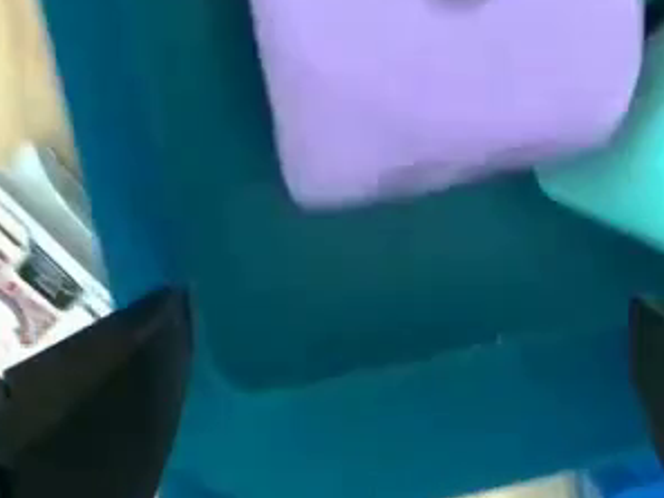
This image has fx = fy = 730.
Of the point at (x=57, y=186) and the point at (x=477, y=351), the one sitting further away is the point at (x=477, y=351).
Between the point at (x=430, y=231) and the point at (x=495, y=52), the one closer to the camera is the point at (x=495, y=52).
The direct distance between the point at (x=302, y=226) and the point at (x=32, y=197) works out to 8.1 cm.
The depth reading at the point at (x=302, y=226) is 23.3 cm.
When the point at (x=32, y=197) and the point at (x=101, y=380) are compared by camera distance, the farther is the point at (x=32, y=197).
